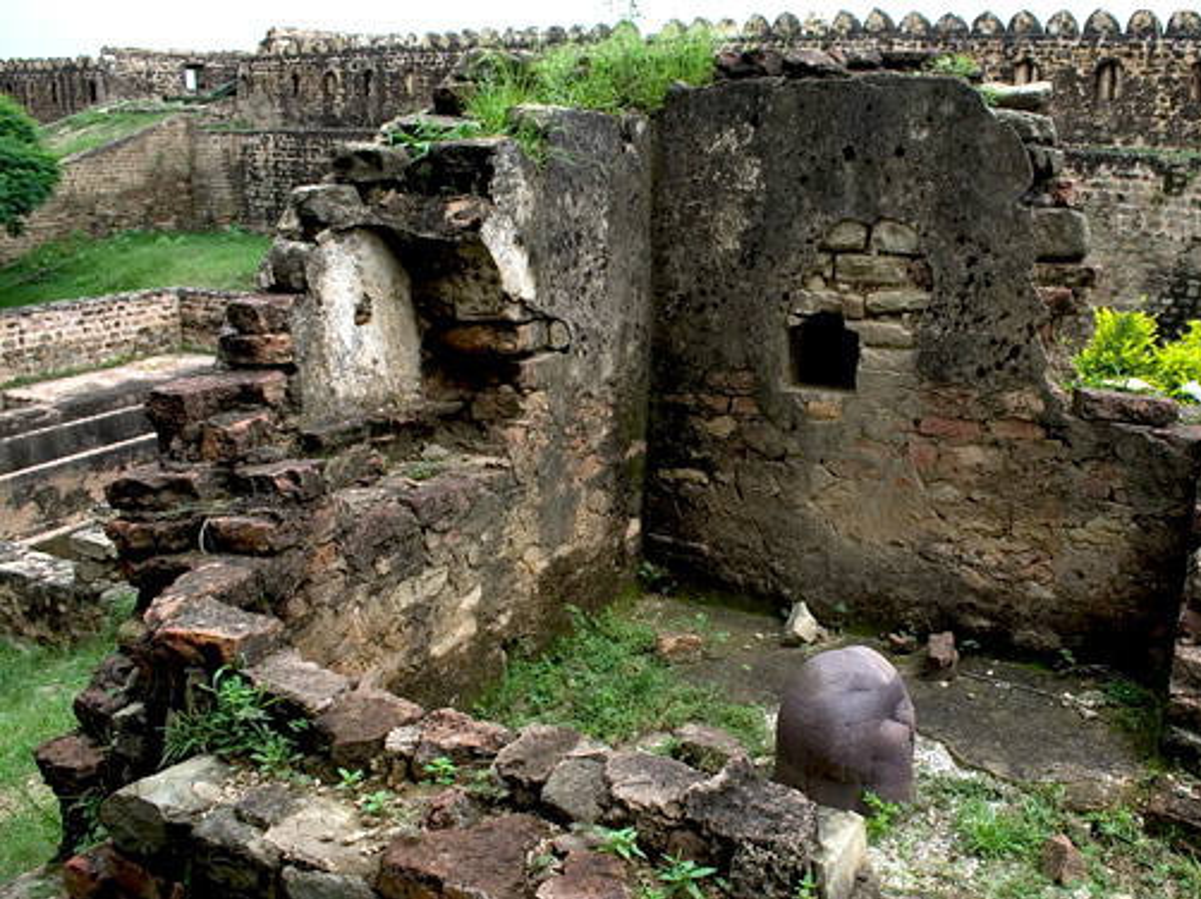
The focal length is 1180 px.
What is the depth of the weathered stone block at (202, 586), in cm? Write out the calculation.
Edge pixels: (142, 615), (261, 587)
Physical size ~ 37.8 cm
Apparent size = sqrt((261 - 142)**2 + (615 - 587)**2) = 122 px
Depth = focal length * physical size / apparent size = 1180 * 37.8 / 122 = 365.6 cm
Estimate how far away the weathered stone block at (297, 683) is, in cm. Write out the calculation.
Edge pixels: (242, 670), (352, 689)
Physical size ~ 31.4 cm
Apparent size = sqrt((352 - 242)**2 + (689 - 670)**2) = 112 px
Depth = focal length * physical size / apparent size = 1180 * 31.4 / 112 = 330.8 cm
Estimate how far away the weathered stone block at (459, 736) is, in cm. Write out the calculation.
Edge pixels: (420, 731), (514, 738)
Physical size ~ 25.0 cm
Apparent size = sqrt((514 - 420)**2 + (738 - 731)**2) = 94 px
Depth = focal length * physical size / apparent size = 1180 * 25.0 / 94 = 313.8 cm
